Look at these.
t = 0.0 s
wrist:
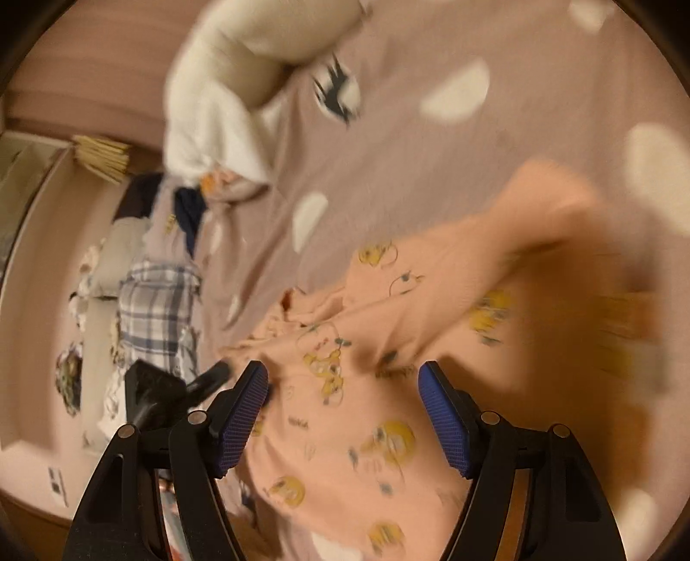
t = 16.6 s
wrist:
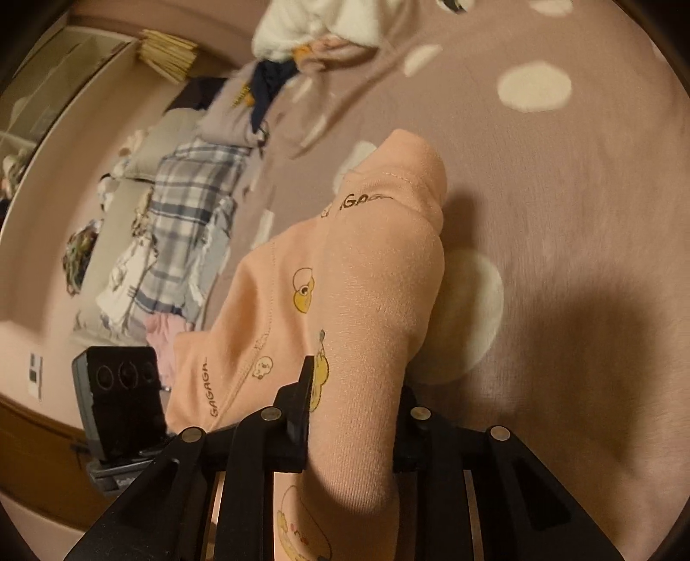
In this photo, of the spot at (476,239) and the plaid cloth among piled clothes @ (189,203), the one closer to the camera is the spot at (476,239).
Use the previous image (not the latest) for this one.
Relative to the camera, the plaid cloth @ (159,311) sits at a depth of 69 centimeters.
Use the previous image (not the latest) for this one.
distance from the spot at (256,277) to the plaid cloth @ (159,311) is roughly 57 centimeters
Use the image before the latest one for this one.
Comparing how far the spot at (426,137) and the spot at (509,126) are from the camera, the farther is the spot at (426,137).
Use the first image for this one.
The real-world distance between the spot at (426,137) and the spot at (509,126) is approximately 6 centimeters.
